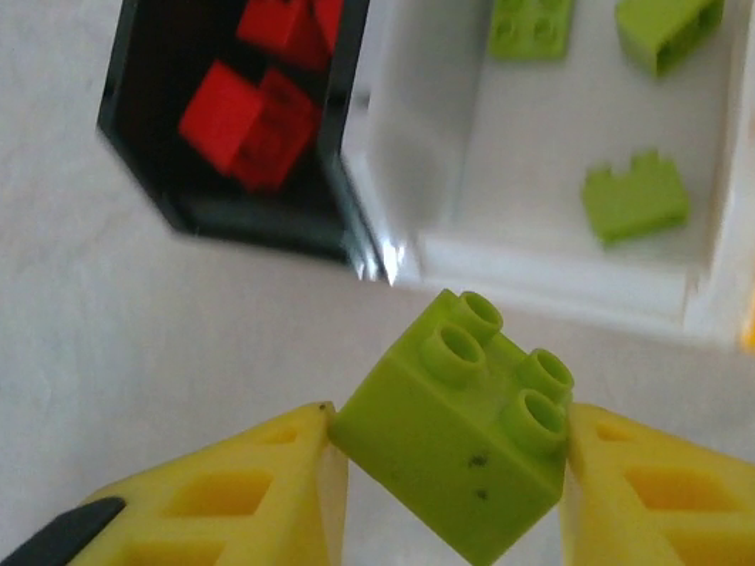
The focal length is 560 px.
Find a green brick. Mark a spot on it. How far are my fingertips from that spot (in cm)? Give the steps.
Where the fingertips would meet: pixel (448, 437), depth: about 9.3 cm
Green brick: pixel (462, 431), depth: about 8.1 cm
Forward = object depth - fingertip depth = 8.1 - 9.3 = -1.2 cm
Right of the fingertips: about 0.2 cm
Down from the fingertips: about -0.5 cm
Straight-line distance = sqrt(forward^2 + right^2 + down^2) = sqrt((-1.2)^2 + 0.2^2 + (-0.5)^2) = 1.3 cm
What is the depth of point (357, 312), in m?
0.259
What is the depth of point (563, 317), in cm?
22.2
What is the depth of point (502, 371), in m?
0.094
